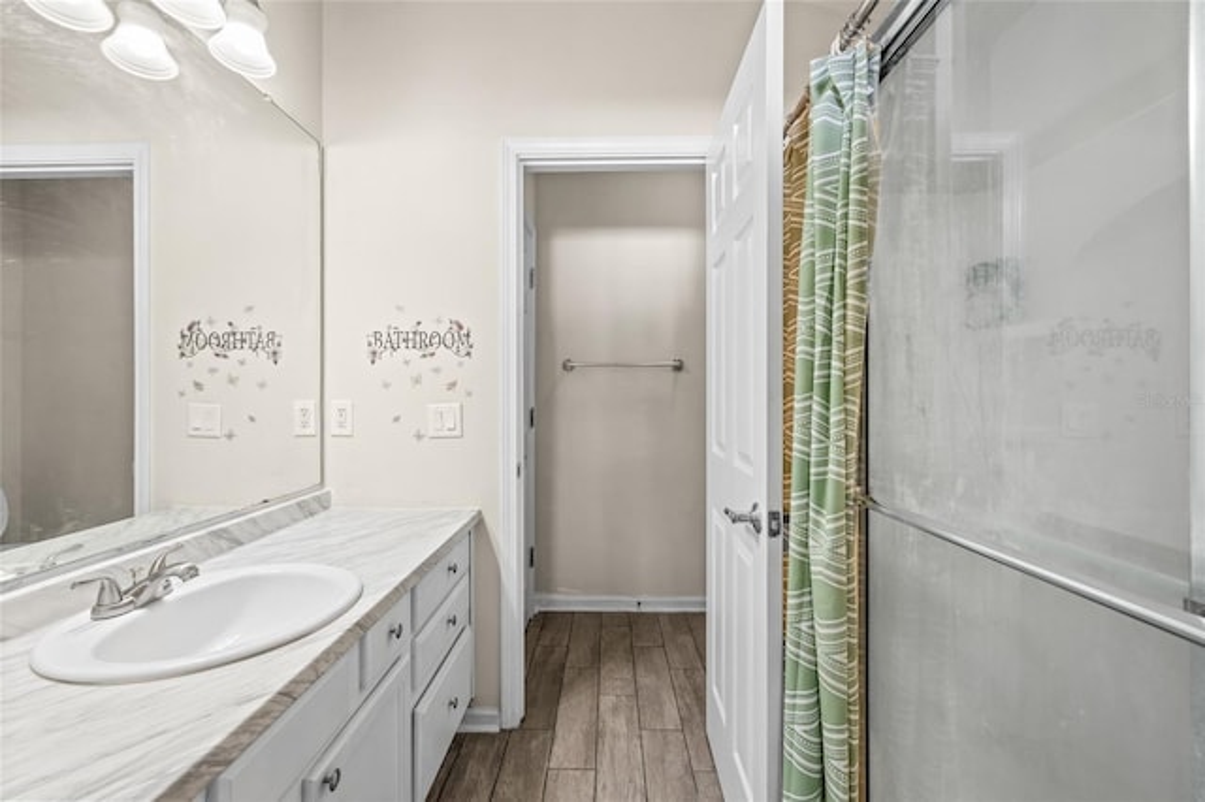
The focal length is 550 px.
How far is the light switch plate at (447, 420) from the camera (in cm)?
198.2
